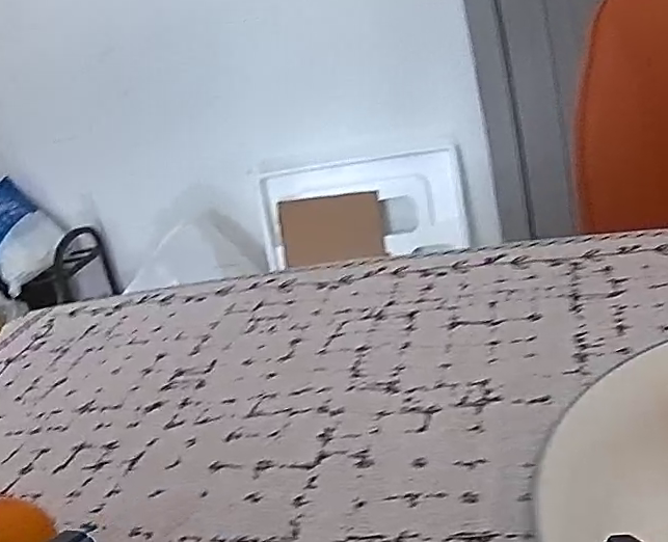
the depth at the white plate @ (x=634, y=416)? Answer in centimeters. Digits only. 25.2
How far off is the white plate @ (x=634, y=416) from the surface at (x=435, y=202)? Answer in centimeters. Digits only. 150.3
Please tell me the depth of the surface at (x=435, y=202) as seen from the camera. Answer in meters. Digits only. 1.736
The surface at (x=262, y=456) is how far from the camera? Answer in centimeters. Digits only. 32.4
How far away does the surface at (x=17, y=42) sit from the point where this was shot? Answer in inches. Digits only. 72.6
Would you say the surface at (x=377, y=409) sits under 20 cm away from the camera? No.
